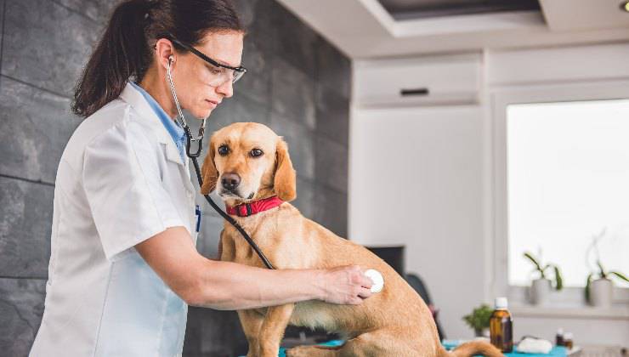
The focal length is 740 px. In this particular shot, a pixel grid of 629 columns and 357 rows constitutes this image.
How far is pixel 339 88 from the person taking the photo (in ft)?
17.9

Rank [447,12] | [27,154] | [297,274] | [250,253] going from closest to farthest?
1. [297,274]
2. [250,253]
3. [27,154]
4. [447,12]

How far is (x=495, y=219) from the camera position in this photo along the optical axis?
538 centimetres

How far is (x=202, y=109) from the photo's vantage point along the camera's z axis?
4.70 feet

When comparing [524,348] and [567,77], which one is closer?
[524,348]

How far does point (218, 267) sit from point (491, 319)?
1877 mm

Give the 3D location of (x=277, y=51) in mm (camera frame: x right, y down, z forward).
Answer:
(-221, -758, 4414)

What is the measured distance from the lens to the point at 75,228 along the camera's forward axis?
4.13 feet

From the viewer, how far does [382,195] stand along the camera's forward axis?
5629 millimetres

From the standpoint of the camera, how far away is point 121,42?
4.63 ft

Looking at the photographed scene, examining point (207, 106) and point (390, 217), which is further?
point (390, 217)

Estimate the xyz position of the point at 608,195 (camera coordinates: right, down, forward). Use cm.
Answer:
(205, 12, 517)

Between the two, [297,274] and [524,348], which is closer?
[297,274]

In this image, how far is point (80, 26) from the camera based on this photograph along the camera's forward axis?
2.86m

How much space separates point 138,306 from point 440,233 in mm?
4331

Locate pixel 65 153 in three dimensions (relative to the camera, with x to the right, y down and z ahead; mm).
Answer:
(-428, -43, 1274)

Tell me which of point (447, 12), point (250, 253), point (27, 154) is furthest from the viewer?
point (447, 12)

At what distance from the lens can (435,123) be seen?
552 cm

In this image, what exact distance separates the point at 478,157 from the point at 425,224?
0.63 meters

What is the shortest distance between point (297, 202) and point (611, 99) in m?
2.36

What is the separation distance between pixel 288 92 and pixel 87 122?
334cm

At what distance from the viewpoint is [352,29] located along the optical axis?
4.95 meters

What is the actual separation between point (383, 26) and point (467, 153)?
119cm
